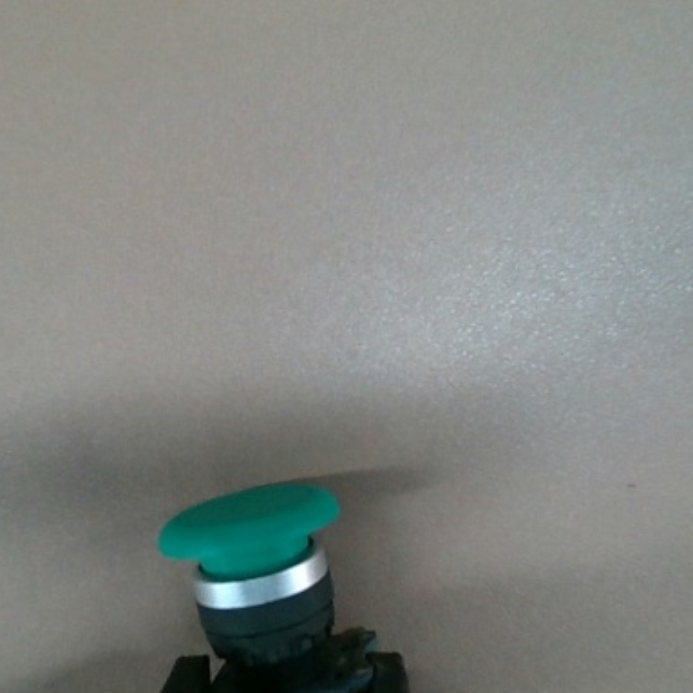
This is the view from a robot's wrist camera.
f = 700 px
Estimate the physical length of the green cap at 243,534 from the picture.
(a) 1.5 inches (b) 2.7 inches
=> a
